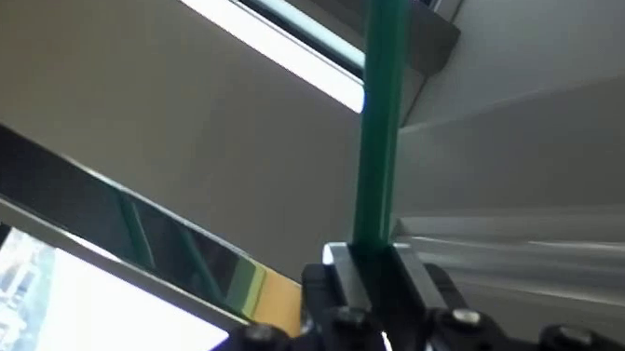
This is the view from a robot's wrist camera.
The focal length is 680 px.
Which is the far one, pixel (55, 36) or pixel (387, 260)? pixel (55, 36)
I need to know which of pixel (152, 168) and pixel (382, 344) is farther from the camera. pixel (152, 168)
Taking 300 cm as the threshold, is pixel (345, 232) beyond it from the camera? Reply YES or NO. YES.
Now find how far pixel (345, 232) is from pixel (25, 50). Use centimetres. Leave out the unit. 215
